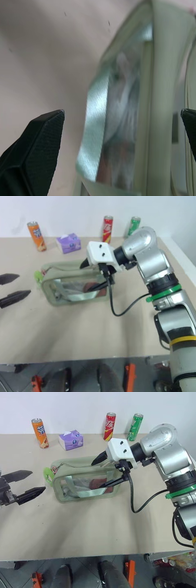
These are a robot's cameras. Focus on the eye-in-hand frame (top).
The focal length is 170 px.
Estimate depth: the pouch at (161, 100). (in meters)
Maybe 0.097 meters.
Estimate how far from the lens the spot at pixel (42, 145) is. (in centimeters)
It's about 7.2 centimeters away.
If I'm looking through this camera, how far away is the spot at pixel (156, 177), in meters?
I'd estimate 0.089 meters.
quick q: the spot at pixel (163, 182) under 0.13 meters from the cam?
yes
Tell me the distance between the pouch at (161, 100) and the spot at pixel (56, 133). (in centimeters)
Close to 6.1 centimeters.
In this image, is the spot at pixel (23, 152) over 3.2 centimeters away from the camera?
yes
